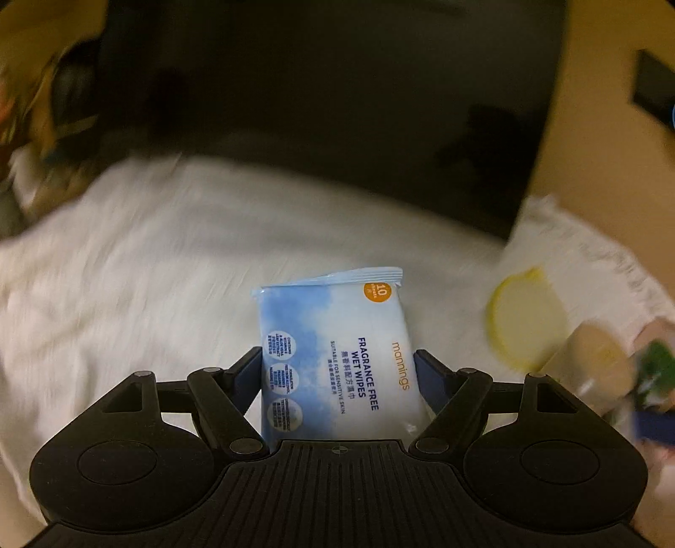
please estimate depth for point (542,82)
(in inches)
approx. 8.1 in

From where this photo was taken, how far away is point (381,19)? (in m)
approx. 0.227 m

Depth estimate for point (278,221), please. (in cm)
approx. 35.3 cm

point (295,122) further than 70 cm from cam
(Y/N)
N

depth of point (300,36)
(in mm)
approx. 263 mm

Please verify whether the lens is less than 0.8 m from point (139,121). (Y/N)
Y

